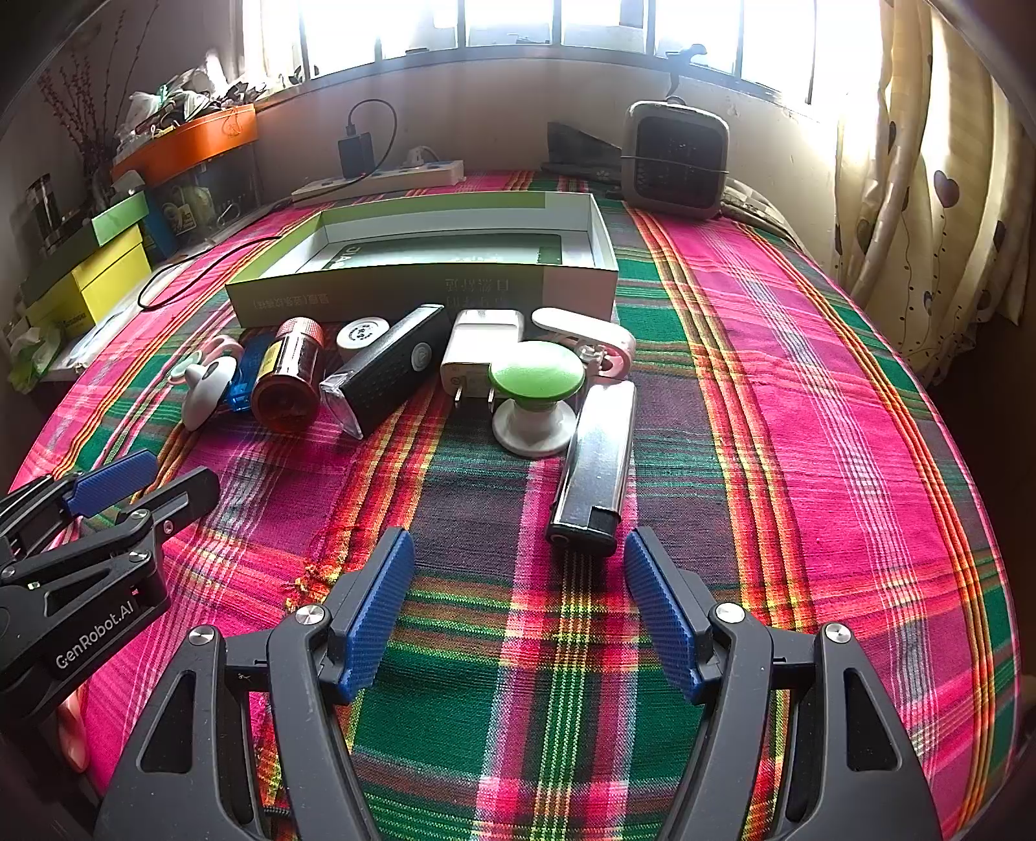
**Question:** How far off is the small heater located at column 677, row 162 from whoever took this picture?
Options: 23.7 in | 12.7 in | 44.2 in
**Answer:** 12.7 in

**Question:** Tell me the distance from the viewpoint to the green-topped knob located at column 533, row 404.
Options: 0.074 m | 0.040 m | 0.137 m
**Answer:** 0.137 m

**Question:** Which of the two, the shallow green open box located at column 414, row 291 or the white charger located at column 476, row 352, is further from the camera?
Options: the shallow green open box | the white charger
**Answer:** the shallow green open box

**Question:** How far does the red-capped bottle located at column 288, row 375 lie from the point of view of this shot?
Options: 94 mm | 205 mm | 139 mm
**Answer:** 139 mm

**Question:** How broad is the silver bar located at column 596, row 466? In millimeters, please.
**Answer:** 22 mm

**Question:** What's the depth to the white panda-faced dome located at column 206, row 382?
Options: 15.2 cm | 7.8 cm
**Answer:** 15.2 cm

